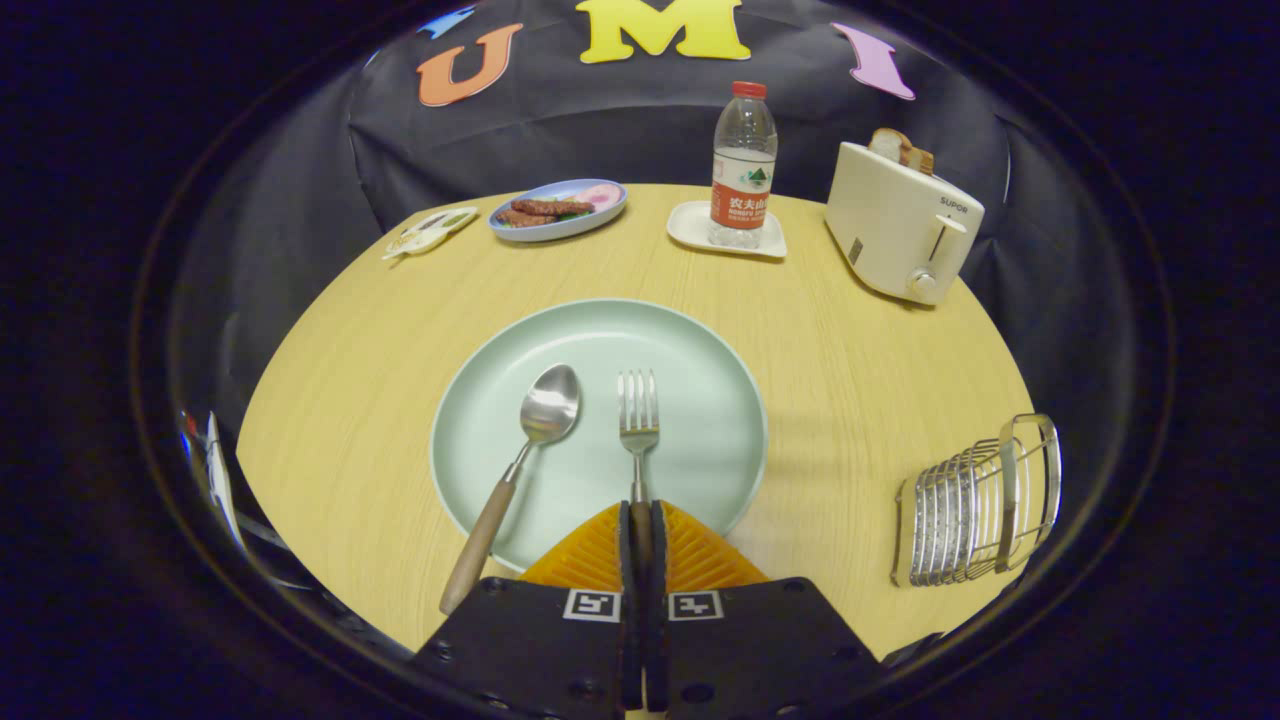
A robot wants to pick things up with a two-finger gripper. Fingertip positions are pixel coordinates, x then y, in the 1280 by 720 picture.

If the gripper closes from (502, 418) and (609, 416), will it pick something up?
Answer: Yes

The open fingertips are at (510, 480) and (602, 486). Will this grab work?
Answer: No

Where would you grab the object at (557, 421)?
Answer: [[511, 422], [597, 419]]

